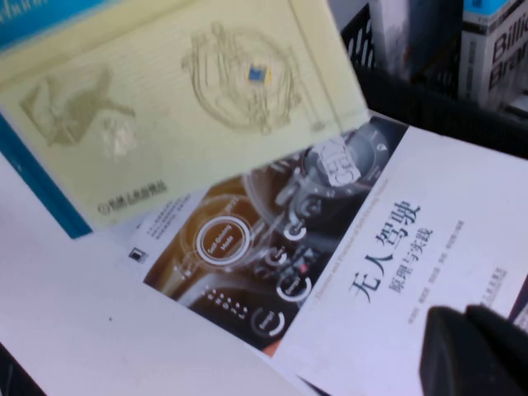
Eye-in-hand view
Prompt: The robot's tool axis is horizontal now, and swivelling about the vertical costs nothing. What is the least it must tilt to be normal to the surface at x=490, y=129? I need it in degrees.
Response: 5 degrees

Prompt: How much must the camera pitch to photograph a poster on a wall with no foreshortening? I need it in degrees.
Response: 56 degrees

